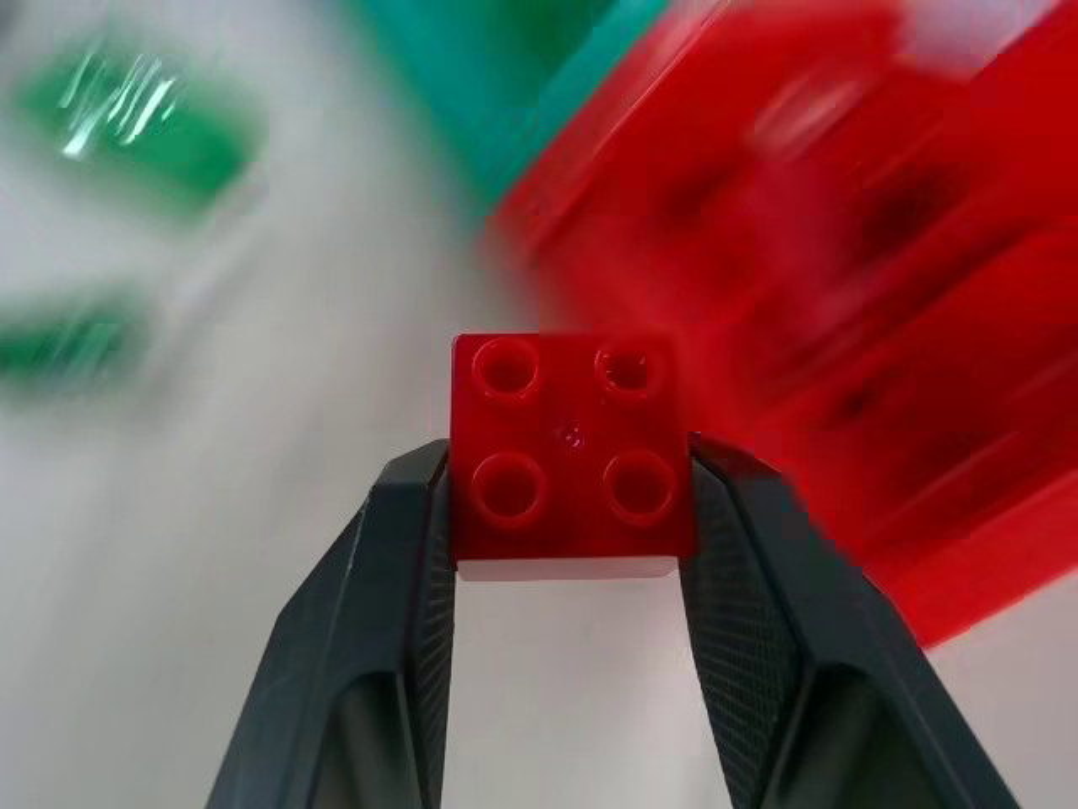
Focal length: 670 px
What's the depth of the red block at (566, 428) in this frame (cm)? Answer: 8.8 cm.
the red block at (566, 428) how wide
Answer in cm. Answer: 3.1 cm.
